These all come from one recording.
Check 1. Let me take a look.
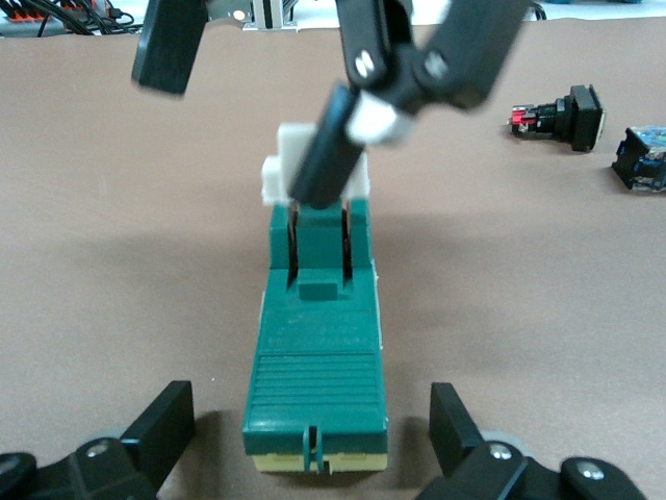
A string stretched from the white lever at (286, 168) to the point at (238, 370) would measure 8.5 cm.
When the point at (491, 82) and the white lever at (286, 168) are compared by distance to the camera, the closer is the point at (491, 82).
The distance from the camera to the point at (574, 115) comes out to 30.0 cm.
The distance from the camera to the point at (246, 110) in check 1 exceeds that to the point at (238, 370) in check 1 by 20.8 cm.
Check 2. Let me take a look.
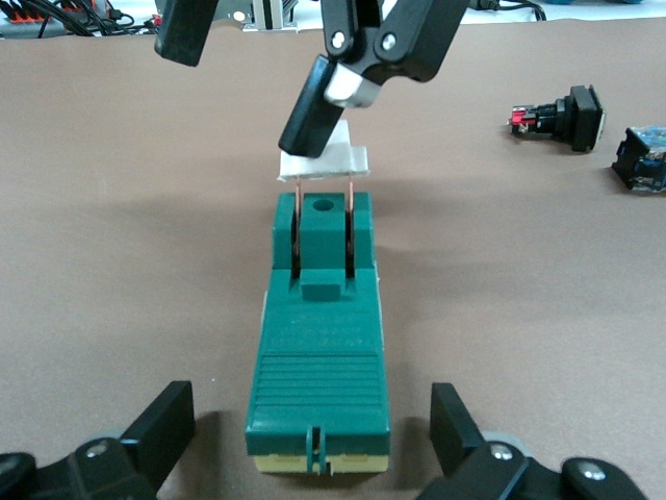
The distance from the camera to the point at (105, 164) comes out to 30.6 cm.
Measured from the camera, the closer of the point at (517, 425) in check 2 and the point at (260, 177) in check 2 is the point at (517, 425) in check 2.
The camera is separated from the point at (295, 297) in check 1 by 15.4 cm.
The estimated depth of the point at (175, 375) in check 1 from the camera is 16.6 cm.
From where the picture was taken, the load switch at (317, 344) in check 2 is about 13.7 cm away.
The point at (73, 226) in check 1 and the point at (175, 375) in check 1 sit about 14.1 cm from each other.
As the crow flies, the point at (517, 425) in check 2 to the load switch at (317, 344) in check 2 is 8.1 cm.
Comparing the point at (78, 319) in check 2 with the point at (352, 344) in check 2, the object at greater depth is the point at (78, 319) in check 2.
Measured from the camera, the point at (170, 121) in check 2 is 36.4 cm away.
